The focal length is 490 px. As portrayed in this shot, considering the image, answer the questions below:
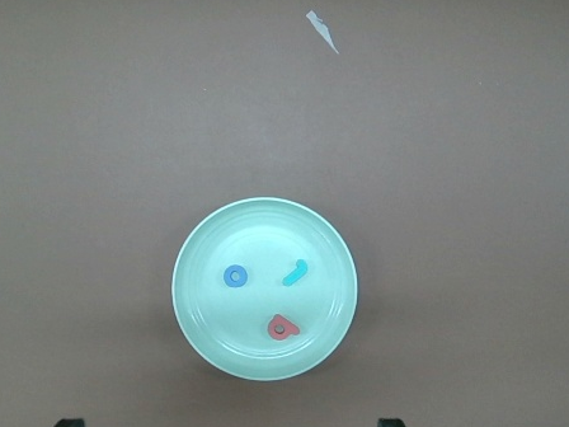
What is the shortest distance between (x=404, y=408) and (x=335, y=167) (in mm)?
284

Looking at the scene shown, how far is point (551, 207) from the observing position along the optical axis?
560mm

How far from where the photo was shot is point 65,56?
0.532 m

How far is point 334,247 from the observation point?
52.9 centimetres

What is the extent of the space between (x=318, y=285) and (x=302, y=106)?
7.74 inches

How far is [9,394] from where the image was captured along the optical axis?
530 millimetres

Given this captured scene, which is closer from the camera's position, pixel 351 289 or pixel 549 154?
pixel 351 289

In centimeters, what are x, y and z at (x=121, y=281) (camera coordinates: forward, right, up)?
(53.6, -18.2, -7.6)

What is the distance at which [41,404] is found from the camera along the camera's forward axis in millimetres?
531

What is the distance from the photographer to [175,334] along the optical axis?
21.23 inches

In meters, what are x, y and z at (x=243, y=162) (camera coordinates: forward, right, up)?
(0.543, -0.046, 0.056)

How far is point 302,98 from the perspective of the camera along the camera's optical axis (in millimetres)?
546

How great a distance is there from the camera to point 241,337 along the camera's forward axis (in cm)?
53.6

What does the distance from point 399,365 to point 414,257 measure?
12.3 cm

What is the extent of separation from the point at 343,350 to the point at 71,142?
1.241 feet

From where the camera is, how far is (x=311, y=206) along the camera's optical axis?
0.547m

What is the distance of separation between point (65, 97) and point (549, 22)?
21.01 inches

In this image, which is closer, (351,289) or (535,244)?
(351,289)

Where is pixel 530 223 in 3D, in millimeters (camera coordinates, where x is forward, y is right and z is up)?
(559, 274, -11)

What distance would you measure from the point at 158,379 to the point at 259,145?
11.21 inches
